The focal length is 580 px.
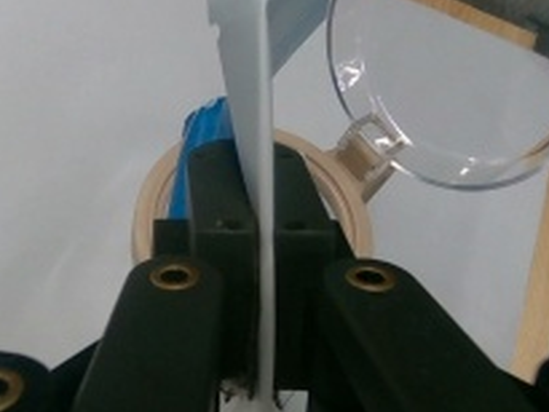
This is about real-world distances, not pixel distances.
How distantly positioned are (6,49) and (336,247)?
0.28 meters

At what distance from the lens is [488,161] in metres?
0.18

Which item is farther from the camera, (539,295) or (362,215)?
(539,295)

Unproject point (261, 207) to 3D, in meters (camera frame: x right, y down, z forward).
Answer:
(-0.002, 0.000, 0.093)

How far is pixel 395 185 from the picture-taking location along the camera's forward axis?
325mm

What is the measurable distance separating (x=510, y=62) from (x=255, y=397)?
12.2cm

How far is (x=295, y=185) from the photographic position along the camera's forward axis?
103mm

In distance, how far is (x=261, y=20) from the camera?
0.10 metres

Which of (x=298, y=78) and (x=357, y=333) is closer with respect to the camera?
(x=357, y=333)

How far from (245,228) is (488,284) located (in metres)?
0.26

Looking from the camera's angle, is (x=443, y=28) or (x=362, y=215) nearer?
(x=443, y=28)

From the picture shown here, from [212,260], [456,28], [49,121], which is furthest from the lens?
[49,121]

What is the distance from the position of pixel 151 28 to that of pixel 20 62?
0.08 m

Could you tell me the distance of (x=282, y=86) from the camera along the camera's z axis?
0.34 metres

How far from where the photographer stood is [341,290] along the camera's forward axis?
7.7cm

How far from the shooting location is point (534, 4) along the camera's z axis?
0.15 metres

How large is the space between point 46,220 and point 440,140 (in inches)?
7.24

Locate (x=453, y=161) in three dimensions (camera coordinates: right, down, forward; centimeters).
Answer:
(5.4, -1.4, 18.5)

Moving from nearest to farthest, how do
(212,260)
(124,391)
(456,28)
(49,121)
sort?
(124,391) < (212,260) < (456,28) < (49,121)

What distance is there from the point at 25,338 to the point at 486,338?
0.22 meters

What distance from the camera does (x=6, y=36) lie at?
1.012 feet

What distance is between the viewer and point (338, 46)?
7.34 inches

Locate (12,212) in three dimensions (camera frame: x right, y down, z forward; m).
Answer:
(-0.127, 0.003, 0.269)
